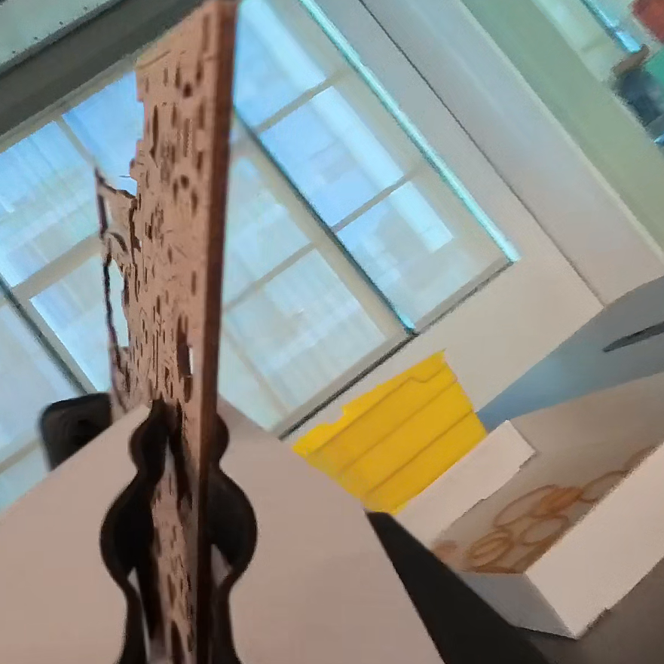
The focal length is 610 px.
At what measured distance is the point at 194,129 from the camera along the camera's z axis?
104 millimetres

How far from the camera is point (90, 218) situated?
121.26 inches

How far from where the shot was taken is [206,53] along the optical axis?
0.314 ft

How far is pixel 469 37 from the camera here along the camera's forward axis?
3510 millimetres

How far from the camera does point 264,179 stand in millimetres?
3467

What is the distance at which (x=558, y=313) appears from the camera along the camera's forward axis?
11.934ft

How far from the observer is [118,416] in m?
0.202
